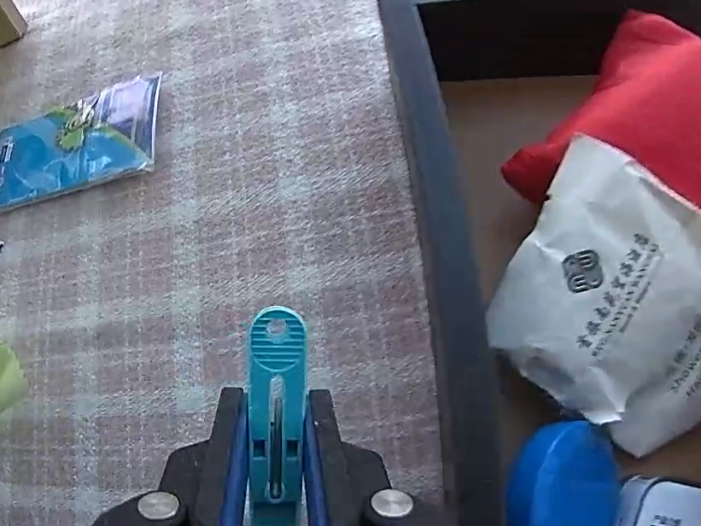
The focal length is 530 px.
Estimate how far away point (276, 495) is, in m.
0.107
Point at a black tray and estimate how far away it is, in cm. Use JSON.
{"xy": [431, 228], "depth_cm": 14.1}
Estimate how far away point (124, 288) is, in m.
0.215
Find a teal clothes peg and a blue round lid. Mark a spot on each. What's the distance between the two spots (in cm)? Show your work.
Teal clothes peg: pixel (275, 424), depth: about 10.7 cm
Blue round lid: pixel (563, 480), depth: about 12.0 cm
Offset in the image plane: about 8.3 cm
Depth offset = 12.0 - 10.7 = 1.3 cm
Total distance = sqrt(offset in the image plane^2 + depth offset^2) = sqrt(8.3^2 + 1.3^2) = 8.4 cm
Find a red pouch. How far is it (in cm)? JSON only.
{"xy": [692, 117], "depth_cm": 13.1}
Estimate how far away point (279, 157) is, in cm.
21.8
